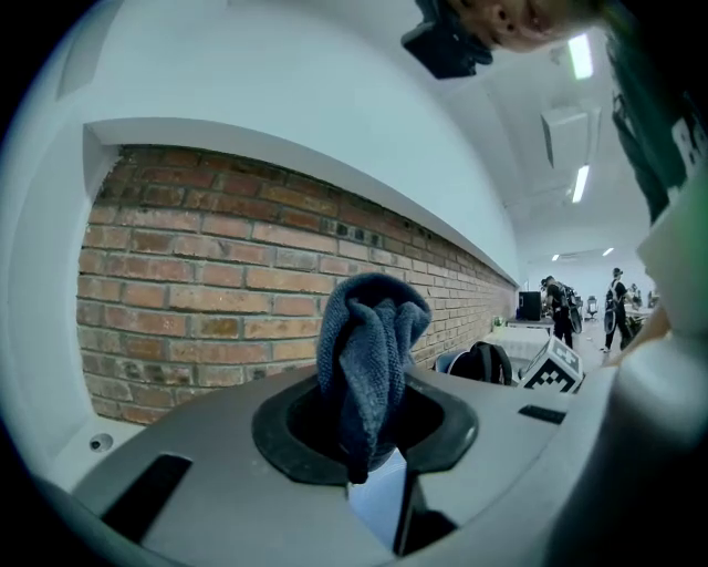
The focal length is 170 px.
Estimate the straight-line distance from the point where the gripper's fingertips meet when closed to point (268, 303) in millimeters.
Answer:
347

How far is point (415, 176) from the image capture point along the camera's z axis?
1.681 ft

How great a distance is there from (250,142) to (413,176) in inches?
19.33

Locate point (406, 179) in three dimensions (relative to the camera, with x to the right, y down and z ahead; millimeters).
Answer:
(159, -328, 478)

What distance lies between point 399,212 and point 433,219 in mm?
149

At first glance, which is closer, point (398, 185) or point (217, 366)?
point (217, 366)

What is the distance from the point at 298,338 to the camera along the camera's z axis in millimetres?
408

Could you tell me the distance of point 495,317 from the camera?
57.96 inches

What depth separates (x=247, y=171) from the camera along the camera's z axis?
1.155ft

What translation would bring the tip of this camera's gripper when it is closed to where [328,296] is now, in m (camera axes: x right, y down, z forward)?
(-0.091, -0.011, 0.359)

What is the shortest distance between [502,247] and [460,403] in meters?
2.193

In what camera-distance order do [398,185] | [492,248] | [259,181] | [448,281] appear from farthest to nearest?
[492,248]
[448,281]
[398,185]
[259,181]

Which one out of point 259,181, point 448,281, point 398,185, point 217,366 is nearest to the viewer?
point 217,366

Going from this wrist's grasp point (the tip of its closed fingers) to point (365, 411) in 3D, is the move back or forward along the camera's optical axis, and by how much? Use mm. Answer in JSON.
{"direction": "back", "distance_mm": 41}

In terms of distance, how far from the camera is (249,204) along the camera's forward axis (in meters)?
0.359

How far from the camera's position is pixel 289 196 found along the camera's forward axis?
0.420 m

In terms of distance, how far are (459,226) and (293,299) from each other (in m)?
0.783

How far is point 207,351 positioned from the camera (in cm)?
28.2

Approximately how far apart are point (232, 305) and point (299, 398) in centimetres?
36.7

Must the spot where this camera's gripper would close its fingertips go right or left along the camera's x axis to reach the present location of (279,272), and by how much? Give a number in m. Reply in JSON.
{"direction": "left", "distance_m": 0.204}

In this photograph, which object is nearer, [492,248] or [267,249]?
[267,249]

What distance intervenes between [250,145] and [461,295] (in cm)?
123.8

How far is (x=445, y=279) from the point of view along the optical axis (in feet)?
2.845

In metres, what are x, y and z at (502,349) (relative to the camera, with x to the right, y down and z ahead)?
(0.705, 0.330, 0.624)

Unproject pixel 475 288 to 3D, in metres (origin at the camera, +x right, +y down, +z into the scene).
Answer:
(0.934, 0.056, 1.164)

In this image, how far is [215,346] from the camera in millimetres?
295

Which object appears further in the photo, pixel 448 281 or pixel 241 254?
pixel 448 281
